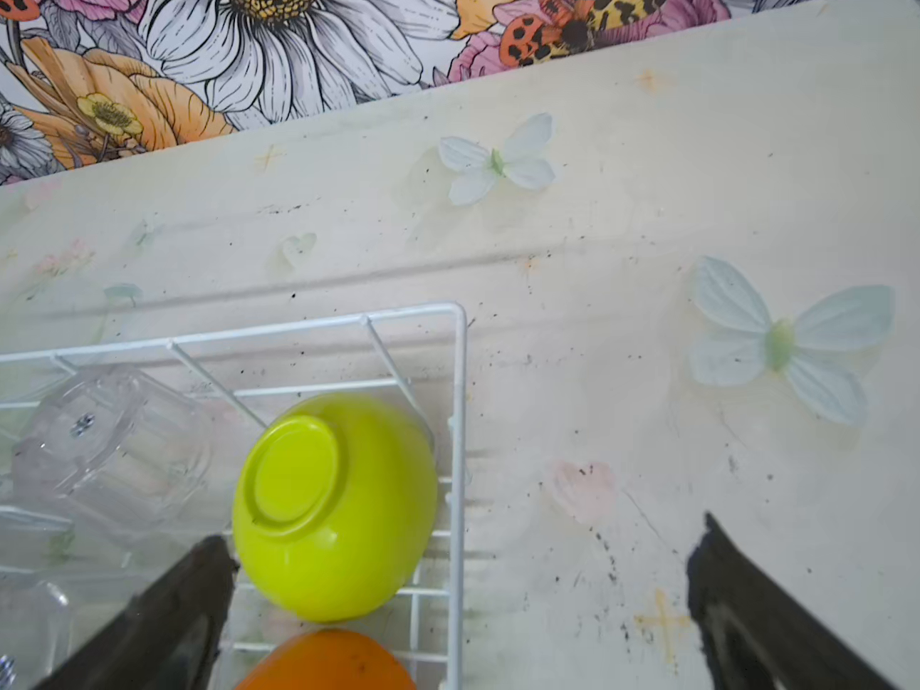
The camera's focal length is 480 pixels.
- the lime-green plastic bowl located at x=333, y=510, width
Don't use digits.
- Ten centimetres
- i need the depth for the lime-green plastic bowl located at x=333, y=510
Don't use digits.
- Twenty-two centimetres
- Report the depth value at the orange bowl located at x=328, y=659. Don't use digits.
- Twenty-one centimetres
